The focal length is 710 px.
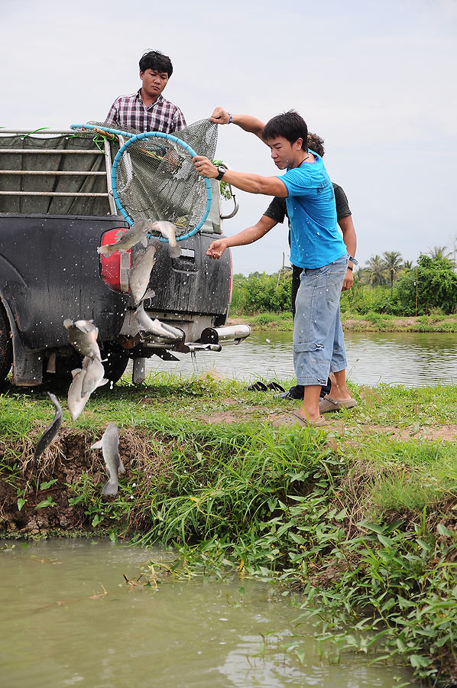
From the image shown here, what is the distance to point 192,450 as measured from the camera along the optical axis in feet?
14.7

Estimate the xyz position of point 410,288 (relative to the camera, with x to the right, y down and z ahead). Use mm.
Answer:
(8907, -2708, 34531)

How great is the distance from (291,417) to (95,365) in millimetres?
1688

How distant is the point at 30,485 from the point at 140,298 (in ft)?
4.67

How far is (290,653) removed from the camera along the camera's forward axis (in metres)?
2.97

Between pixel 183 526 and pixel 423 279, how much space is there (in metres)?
31.8

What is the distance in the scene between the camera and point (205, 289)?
20.8ft

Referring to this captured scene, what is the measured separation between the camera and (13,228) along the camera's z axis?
5.73 meters

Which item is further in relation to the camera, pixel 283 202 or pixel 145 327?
pixel 283 202

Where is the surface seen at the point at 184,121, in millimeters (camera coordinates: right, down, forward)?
(-396, -2002, 6371)

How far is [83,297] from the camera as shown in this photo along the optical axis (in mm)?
5547

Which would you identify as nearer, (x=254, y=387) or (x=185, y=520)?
(x=185, y=520)

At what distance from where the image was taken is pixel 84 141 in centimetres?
572

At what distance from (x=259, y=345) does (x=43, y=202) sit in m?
11.7

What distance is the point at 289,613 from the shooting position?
335cm

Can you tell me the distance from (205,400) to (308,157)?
2432 millimetres

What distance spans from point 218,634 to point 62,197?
3852mm

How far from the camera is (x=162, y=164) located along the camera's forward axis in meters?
5.39

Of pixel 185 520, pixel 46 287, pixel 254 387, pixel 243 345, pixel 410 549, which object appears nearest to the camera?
pixel 410 549

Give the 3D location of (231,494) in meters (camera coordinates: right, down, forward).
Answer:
(0.02, 0.88, 4.11)

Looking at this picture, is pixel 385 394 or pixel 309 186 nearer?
pixel 309 186

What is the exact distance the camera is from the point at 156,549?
420cm

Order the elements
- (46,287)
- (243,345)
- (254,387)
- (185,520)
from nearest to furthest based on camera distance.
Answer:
(185,520), (46,287), (254,387), (243,345)
